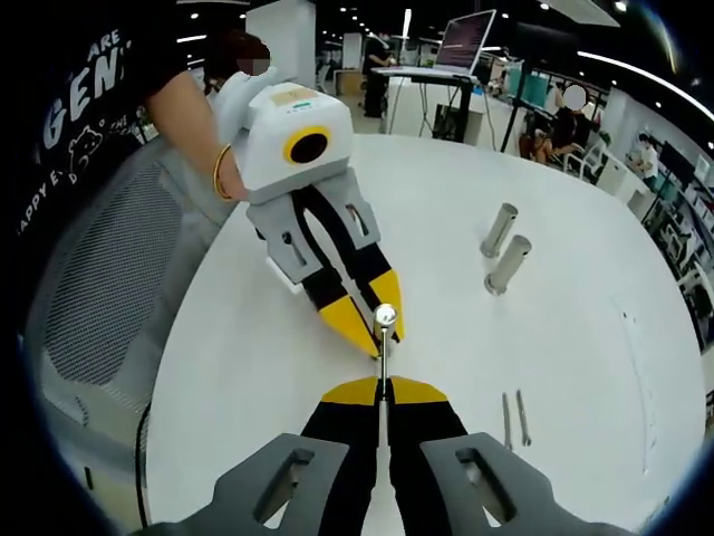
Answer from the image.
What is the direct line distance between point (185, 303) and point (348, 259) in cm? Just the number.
19.2

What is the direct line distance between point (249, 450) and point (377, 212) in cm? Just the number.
28.5

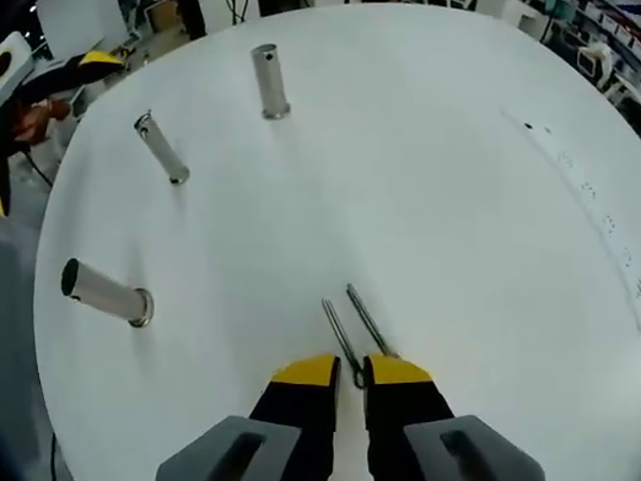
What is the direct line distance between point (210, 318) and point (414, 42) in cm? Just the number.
40.9

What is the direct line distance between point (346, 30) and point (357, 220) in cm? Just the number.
34.1

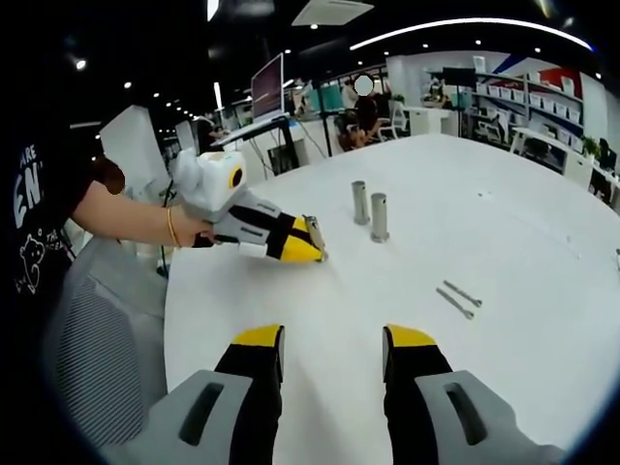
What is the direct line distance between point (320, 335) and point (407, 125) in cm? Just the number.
366.1

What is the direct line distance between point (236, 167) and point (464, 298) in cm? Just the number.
27.7

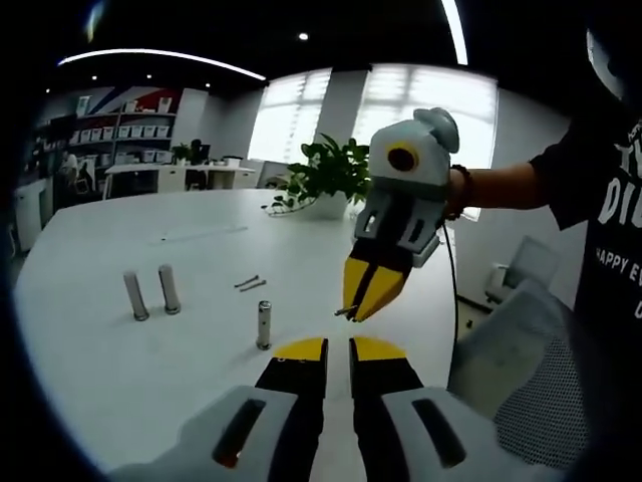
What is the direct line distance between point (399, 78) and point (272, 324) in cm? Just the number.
313.5

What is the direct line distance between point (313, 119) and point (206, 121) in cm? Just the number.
309.9

